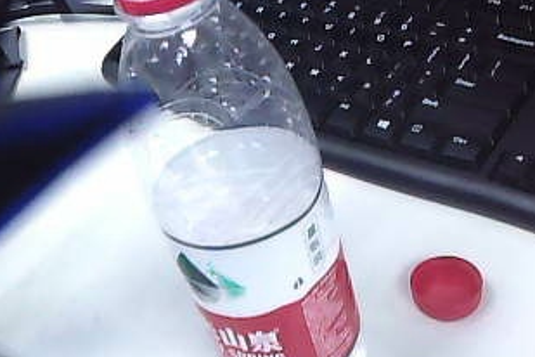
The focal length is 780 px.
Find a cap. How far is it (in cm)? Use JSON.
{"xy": [445, 286], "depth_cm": 37.3}
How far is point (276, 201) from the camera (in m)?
0.26
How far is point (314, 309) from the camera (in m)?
0.29
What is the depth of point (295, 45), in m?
0.51
